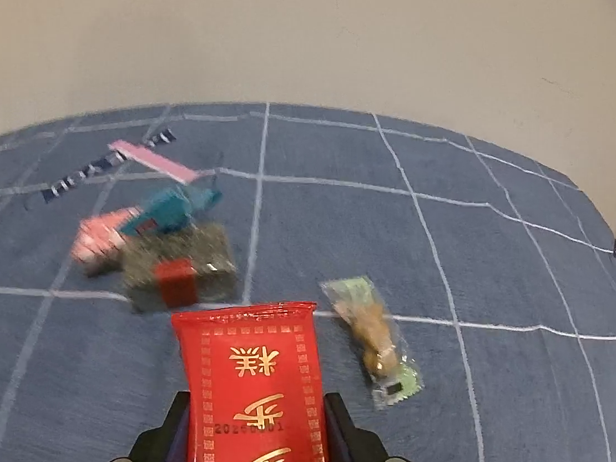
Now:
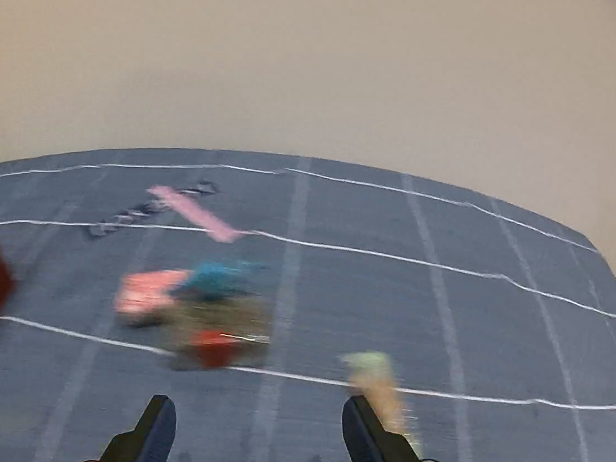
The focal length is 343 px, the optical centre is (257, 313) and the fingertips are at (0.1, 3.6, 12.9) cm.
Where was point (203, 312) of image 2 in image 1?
[163, 245]
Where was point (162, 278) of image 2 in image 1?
[118, 215]
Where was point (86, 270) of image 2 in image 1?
[43, 230]
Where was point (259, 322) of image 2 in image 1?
[224, 251]
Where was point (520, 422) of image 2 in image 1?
[522, 351]
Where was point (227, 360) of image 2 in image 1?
[192, 296]
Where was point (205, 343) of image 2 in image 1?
[165, 277]
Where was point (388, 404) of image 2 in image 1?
[376, 331]
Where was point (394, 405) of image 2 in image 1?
[383, 332]
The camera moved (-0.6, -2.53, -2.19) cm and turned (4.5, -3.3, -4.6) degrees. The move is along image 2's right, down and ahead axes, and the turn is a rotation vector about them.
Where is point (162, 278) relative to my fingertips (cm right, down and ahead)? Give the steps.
Same point in image 1: (118, 215)
Lens distortion: too large to triangulate
Estimated depth: about 22.1 cm
Right of the camera: about -6.3 cm
Down from the camera: about -2.3 cm
From the fingertips = (right, down, depth) - fingertips = (-6.3, -2.3, 22.1) - (0.1, 3.6, 12.9) = (-6.4, -5.9, 9.2) cm
Between the fingers? no
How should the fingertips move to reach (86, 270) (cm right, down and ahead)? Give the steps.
Same point in image 1: (43, 230)
Lens distortion: too large to triangulate
Estimated depth: about 26.4 cm
Right of the camera: about -14.6 cm
Down from the camera: about -3.7 cm
From the fingertips = (right, down, depth) - fingertips = (-14.6, -3.7, 26.4) - (0.1, 3.6, 12.9) = (-14.7, -7.3, 13.5) cm
Between the fingers? no
